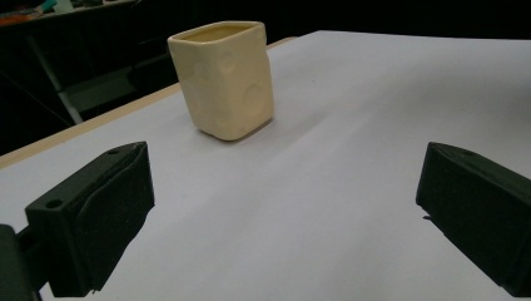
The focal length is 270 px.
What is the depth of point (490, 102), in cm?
31.7
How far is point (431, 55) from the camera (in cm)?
46.5
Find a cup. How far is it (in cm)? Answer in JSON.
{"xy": [218, 53], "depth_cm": 24.7}
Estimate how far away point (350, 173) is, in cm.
24.5
